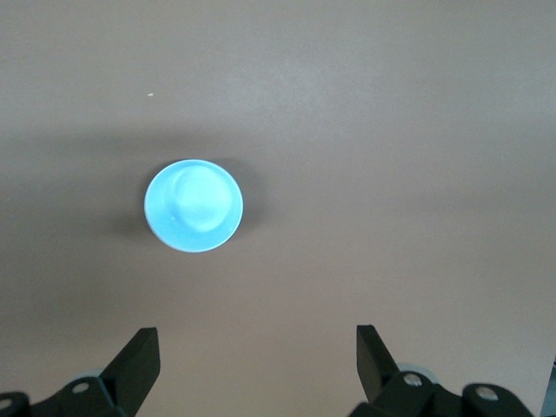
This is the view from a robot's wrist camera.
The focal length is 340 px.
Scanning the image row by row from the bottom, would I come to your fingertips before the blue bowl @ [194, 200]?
yes
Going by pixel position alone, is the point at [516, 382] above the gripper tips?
no
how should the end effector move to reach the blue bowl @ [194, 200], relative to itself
left 4.0 inches, up 1.6 inches and forward 11.4 inches
